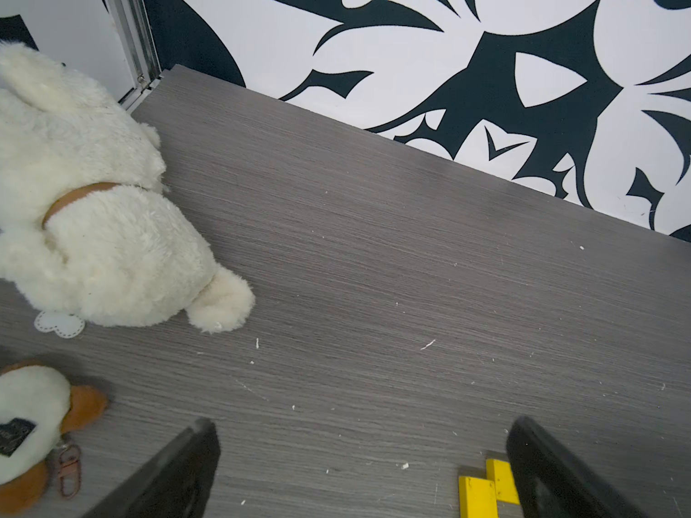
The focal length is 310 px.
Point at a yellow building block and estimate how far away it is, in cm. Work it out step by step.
Pixel: (478, 510)
Edges: (460, 512), (496, 511)
Apparent size = sqrt((496 - 460)^2 + (512 - 511)^2) = 36 px
Actual size ≈ 3.2 cm
Depth = focal length * actual size / apparent size = 310 * 3.2 / 36 = 27.6 cm
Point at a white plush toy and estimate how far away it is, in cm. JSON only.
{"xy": [101, 251], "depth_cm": 21.3}
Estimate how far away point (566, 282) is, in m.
0.473
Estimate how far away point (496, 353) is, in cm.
37.3
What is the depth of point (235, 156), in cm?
43.5
